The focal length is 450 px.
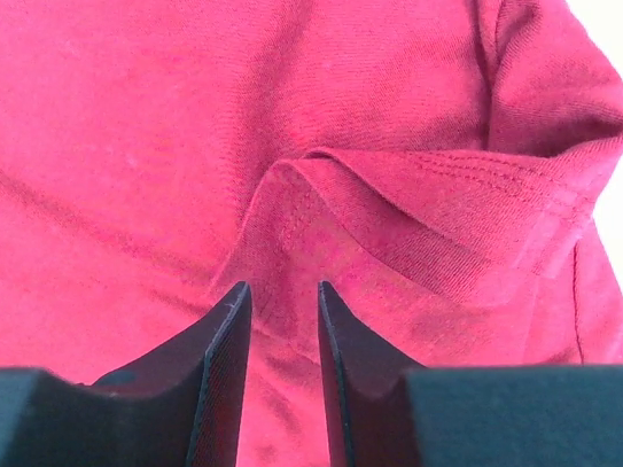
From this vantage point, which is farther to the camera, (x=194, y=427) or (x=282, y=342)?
(x=282, y=342)

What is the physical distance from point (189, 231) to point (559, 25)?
0.14 m

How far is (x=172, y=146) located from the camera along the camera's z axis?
0.16 meters

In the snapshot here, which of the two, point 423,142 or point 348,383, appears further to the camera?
point 423,142

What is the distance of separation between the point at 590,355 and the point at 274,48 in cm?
17.9

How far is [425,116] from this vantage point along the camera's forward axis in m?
0.16

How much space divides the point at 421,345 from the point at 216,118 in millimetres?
119

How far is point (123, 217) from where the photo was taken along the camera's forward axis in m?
0.17

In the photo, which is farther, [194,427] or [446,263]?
[446,263]

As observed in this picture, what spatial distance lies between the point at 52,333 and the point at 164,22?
0.421 feet

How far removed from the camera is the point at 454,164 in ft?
0.44

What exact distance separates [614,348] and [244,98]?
184 millimetres

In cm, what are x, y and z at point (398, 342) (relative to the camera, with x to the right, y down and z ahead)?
(3.5, 4.4, 18.4)

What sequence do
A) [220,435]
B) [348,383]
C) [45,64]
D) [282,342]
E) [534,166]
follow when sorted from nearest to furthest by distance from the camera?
[348,383] → [220,435] → [534,166] → [45,64] → [282,342]

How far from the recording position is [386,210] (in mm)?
139

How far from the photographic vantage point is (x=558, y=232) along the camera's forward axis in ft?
0.40

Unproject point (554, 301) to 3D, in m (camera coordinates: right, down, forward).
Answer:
(0.100, 0.028, 0.186)

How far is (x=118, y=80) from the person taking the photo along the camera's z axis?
0.15 meters

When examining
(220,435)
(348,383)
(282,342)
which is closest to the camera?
(348,383)

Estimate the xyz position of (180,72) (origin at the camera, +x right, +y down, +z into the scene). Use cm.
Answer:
(-4.4, -5.4, 15.0)

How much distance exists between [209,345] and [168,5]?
113mm

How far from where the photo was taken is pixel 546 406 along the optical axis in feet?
0.11

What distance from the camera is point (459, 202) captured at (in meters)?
0.12
